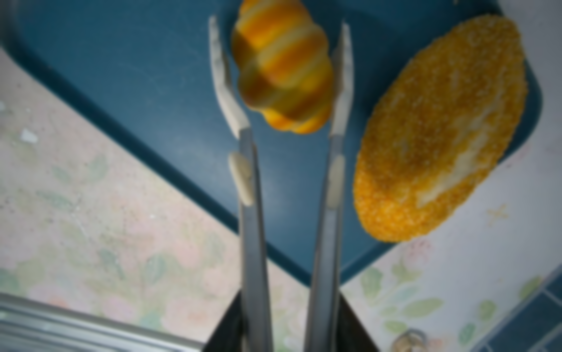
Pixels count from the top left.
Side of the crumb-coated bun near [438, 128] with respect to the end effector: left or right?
It's right for the crumb-coated bun near [438, 128].
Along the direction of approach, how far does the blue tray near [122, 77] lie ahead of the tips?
125 mm.
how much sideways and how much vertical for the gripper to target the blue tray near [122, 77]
The offset is 134 mm to the left and 88 mm up.
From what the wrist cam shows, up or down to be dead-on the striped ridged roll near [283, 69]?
Direction: up.
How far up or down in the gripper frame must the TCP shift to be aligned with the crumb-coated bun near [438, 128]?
Just 62 mm up.
